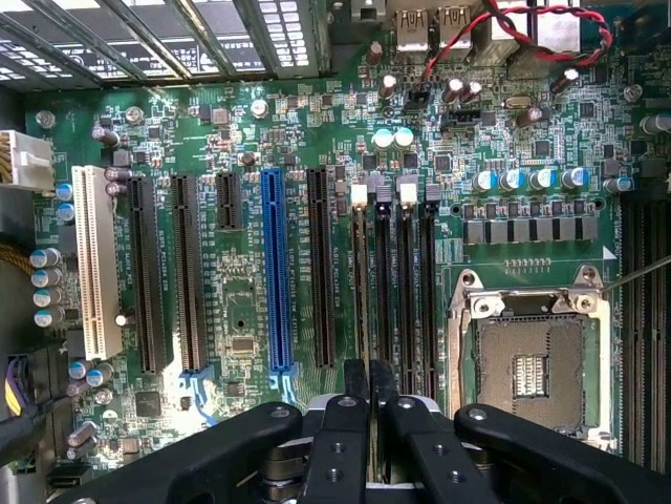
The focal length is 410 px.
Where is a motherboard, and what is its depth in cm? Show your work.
Pixel: (255, 235)
Endpoints: (57, 261), (622, 238)
Size in pixels = √((622 - 57)² + (261 - 238)²) = 565 px
Actual size ≈ 26.6 cm
Distance = focal length · actual size / size in pixels = 410 · 26.6 / 565 = 19.3 cm
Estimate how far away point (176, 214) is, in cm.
18.8
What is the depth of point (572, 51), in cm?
15.9
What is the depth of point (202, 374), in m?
0.189
